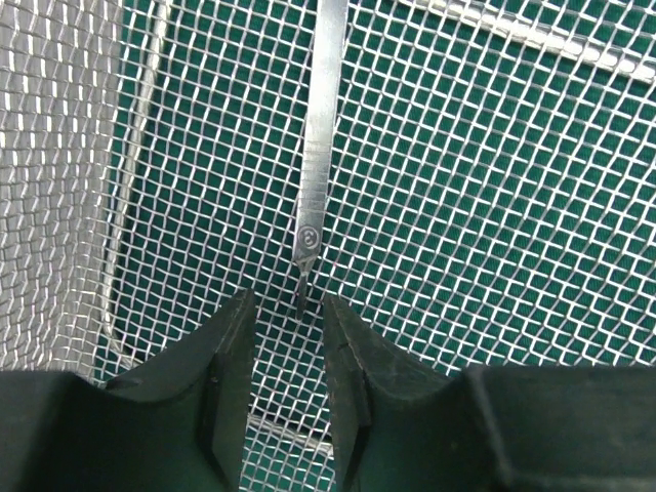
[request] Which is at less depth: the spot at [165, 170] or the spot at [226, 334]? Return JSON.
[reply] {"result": "spot at [226, 334]"}
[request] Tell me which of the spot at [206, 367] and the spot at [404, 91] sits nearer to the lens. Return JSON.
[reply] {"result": "spot at [206, 367]"}
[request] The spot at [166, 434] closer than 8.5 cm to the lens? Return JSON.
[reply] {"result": true}
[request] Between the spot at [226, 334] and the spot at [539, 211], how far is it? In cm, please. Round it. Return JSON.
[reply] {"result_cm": 10}
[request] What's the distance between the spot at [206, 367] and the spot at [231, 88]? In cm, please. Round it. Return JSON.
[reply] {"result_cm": 9}
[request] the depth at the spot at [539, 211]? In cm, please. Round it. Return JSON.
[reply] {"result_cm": 14}
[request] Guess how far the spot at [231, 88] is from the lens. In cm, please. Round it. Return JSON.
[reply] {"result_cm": 14}
